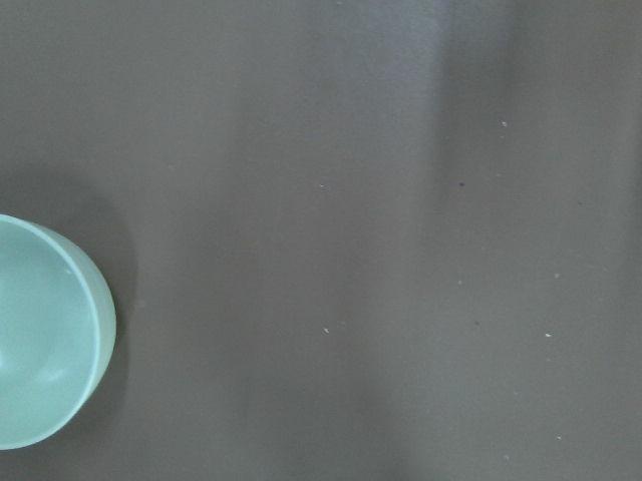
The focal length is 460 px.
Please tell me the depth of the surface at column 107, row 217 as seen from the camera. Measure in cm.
Around 30.8 cm
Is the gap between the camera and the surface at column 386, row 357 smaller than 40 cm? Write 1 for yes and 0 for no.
1
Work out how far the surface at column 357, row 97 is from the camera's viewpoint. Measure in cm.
Around 28.7 cm
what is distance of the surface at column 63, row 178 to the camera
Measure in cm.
Around 31.0 cm
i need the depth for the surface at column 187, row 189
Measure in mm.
Around 301 mm
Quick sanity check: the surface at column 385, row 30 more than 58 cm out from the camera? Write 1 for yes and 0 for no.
0
